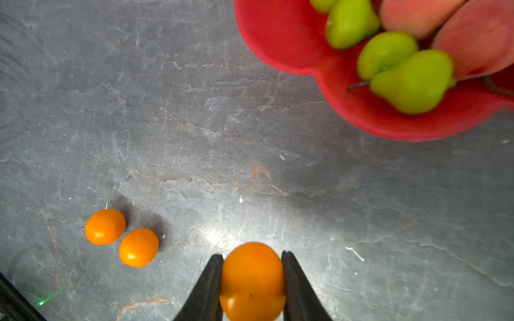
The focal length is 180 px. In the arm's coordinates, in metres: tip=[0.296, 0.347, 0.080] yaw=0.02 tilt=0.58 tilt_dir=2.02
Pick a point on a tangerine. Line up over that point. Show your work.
Tangerine: pixel (252, 280)
Spot straight below the gripper: (252, 262)
Offset right in the picture ≈ 0.005 m
Offset up in the picture ≈ 0.002 m
Picture right, in the arm's axes = (cos(yaw), sin(yaw)) = (cos(0.02), sin(0.02)) = (1.000, 0.020)
Picture up, in the arm's axes = (-sin(yaw), cos(yaw)) = (-0.020, 1.000)
Move = offset right × picture right + offset up × picture up = 0.005 × (1.000, 0.020) + 0.002 × (-0.020, 1.000) = (0.005, 0.002) m
Target = tip + move = (0.296, 0.347) + (0.005, 0.002) = (0.301, 0.349) m
Length of the move = √(0.005² + 0.002²) = 0.005 m
Lined up before the move (within 0.02 m)? 0.005 < 0.02, so yes
